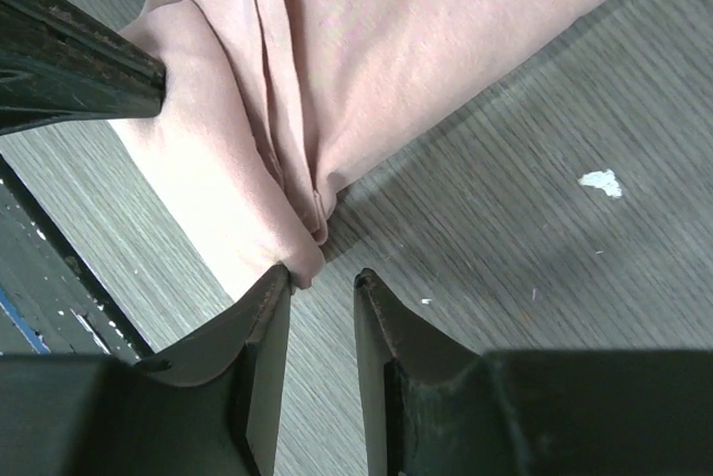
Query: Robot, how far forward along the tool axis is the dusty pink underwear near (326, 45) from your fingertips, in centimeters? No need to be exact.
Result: 3 centimeters
